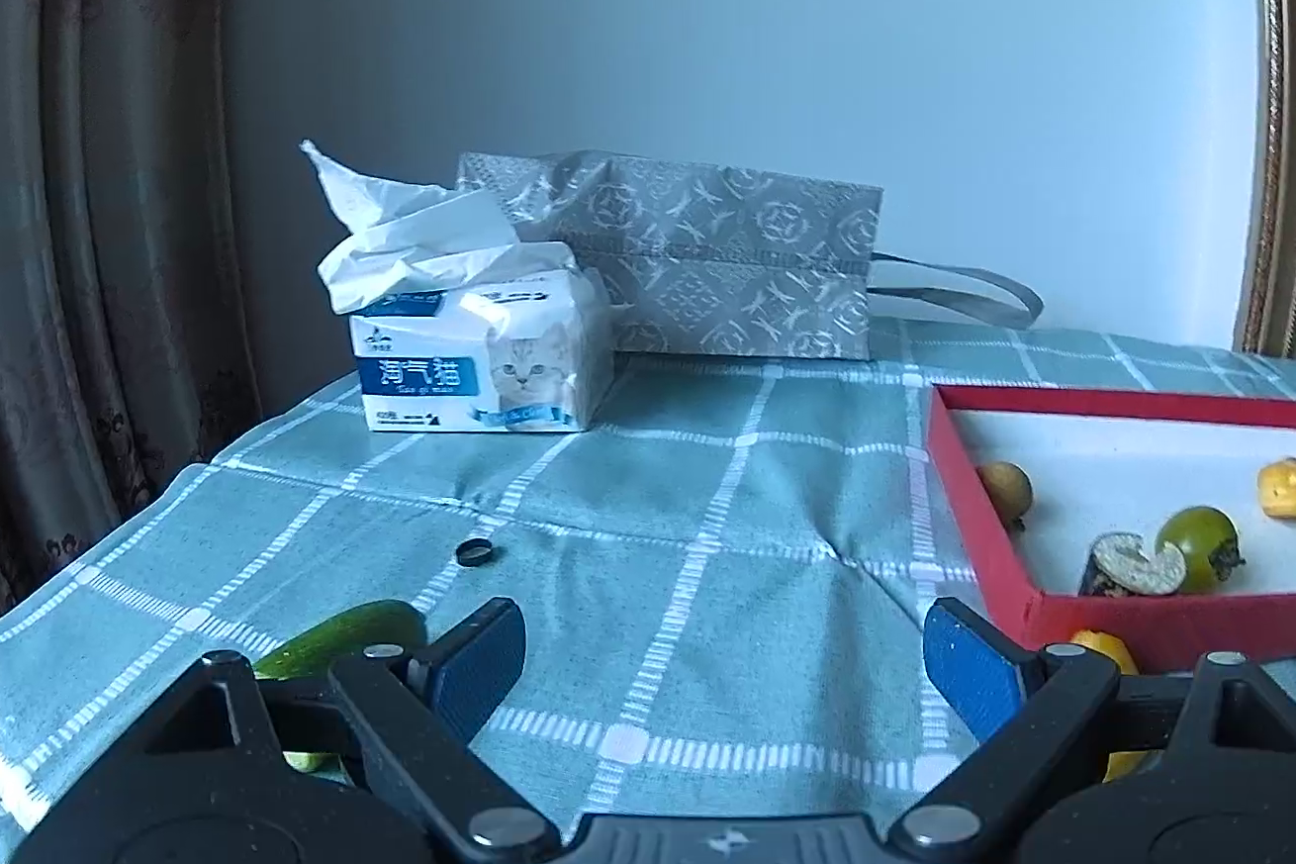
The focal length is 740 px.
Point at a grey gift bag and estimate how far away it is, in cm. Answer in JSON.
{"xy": [709, 256], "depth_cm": 48.0}
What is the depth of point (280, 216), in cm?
83.2
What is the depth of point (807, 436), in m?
0.38
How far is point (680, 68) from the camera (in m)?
0.71
